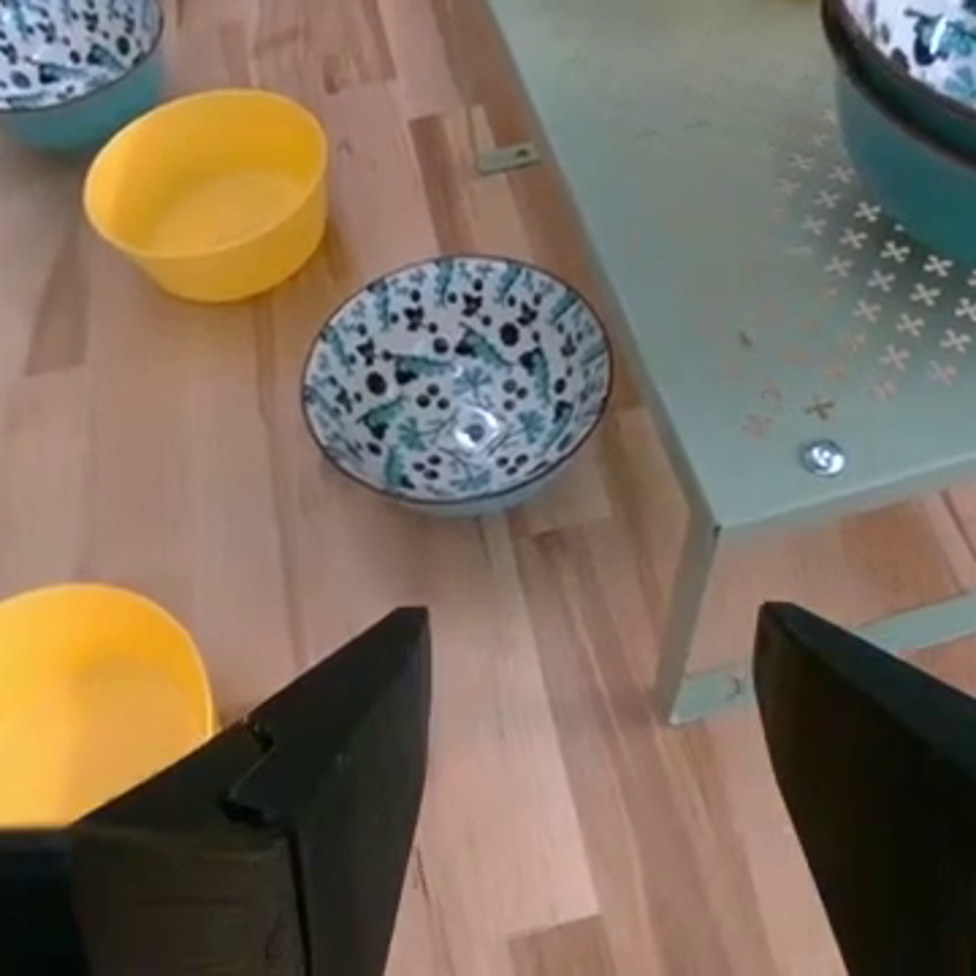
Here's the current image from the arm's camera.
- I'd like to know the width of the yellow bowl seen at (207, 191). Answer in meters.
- 0.120 meters.
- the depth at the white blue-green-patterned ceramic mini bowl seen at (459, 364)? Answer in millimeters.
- 390 millimeters.
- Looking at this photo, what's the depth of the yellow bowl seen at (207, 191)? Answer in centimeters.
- 47.6 centimeters.
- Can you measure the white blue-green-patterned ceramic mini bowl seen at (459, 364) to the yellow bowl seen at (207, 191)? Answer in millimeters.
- 198 millimeters.
